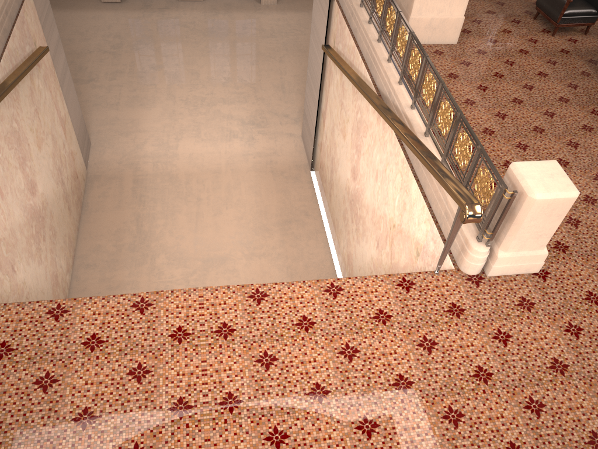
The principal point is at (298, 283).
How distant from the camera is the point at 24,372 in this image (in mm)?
3267

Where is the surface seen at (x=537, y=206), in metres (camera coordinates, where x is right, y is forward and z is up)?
(1.63, 3.52, 0.53)

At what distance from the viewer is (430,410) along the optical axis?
3299mm

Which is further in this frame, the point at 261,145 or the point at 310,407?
the point at 261,145

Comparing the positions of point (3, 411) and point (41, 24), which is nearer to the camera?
point (3, 411)

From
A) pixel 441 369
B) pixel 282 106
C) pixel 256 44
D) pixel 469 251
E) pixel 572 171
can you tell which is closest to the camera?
pixel 441 369

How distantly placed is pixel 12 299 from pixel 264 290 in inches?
122

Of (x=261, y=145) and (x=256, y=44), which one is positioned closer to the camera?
(x=261, y=145)

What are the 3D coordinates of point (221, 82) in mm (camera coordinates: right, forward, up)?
(-1655, 11007, 4293)

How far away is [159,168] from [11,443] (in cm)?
686

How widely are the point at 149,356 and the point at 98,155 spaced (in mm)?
6950

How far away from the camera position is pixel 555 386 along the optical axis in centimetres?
348

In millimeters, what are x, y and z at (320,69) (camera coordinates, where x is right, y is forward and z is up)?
(336, 7892, 3284)

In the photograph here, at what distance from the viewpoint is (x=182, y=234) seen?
8164 mm

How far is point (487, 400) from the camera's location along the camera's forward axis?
11.1 ft

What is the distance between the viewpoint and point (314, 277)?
307 inches

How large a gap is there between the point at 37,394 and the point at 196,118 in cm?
798

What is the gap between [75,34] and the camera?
11.9m

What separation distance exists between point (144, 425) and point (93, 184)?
670cm

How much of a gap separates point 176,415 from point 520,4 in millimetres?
7479

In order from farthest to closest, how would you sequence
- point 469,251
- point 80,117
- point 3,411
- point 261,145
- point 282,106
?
1. point 282,106
2. point 261,145
3. point 80,117
4. point 469,251
5. point 3,411

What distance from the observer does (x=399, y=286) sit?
155 inches

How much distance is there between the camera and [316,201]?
8.87 m
